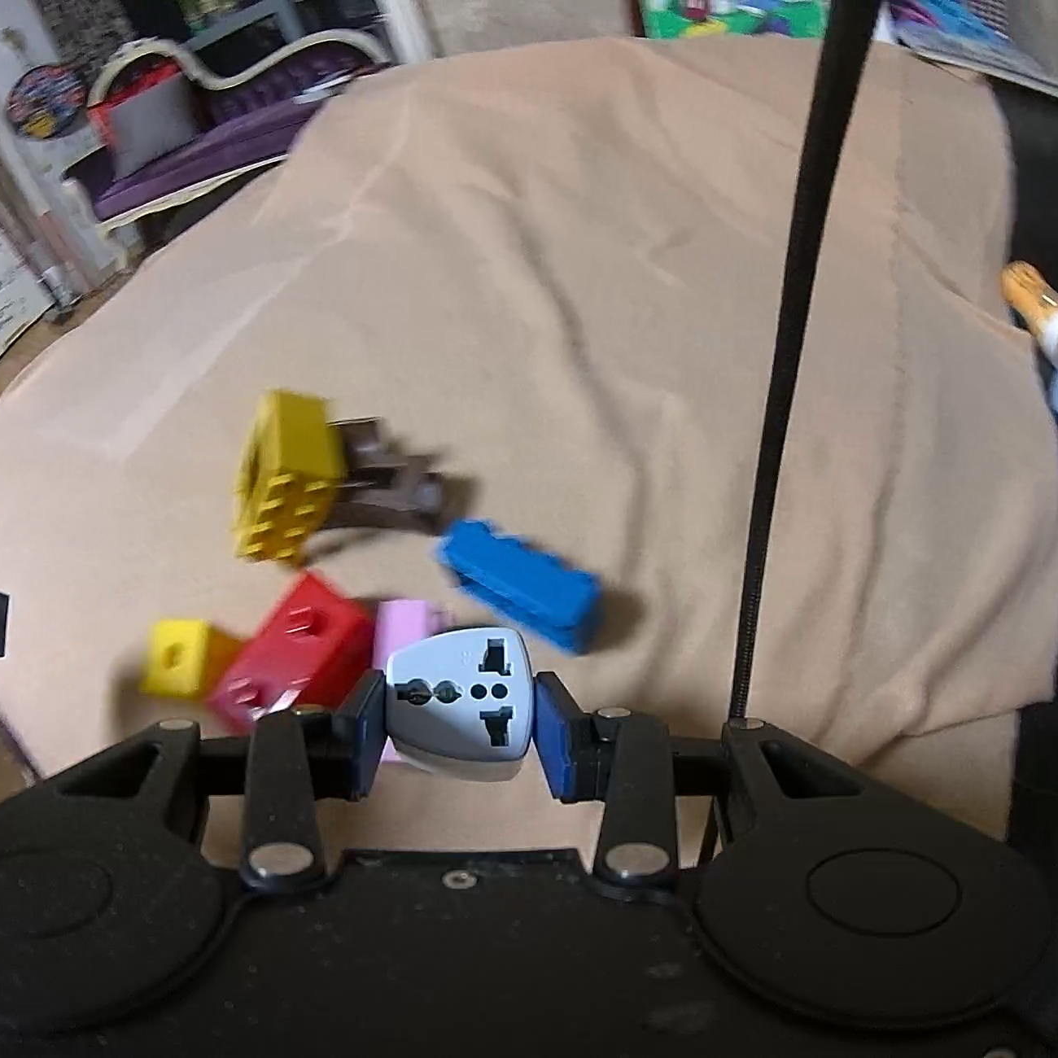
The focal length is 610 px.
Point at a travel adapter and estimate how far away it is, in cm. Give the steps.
Location: (460, 701)
Edge pixels: (457, 631), (462, 778)
Apparent size = √((462 - 457)² + (778 - 631)²) = 147 px
Physical size ≈ 3.3 cm
Distance = focal length × physical size / apparent size = 610 × 3.3 / 147 = 13.7 cm
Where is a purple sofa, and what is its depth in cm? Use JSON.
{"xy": [220, 137], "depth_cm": 145.5}
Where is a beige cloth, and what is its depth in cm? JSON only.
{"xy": [570, 309], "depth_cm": 34.3}
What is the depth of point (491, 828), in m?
0.207
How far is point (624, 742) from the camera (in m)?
0.086
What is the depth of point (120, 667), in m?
0.307
